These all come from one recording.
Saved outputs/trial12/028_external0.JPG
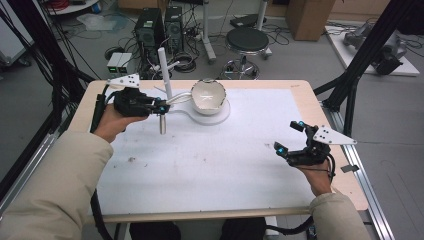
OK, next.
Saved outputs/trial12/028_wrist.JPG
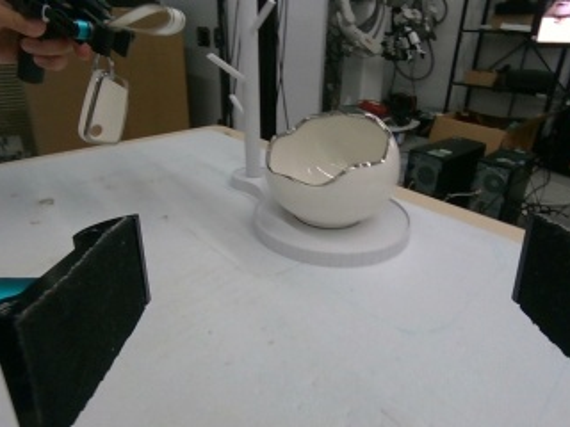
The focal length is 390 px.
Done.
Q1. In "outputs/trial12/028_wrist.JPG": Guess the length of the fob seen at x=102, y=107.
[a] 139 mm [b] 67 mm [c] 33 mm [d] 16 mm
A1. b

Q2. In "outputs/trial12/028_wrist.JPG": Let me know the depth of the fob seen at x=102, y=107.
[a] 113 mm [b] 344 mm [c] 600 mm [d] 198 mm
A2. b

